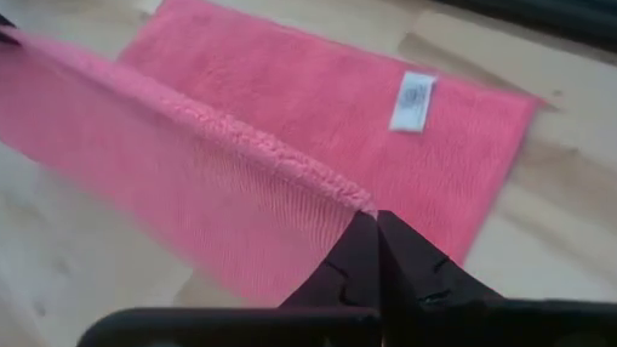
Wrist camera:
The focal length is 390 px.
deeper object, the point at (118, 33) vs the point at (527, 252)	the point at (118, 33)
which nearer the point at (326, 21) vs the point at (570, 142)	the point at (570, 142)
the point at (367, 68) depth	25 centimetres
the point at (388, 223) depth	10 centimetres
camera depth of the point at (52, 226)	29 centimetres
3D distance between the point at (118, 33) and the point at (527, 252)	36 centimetres
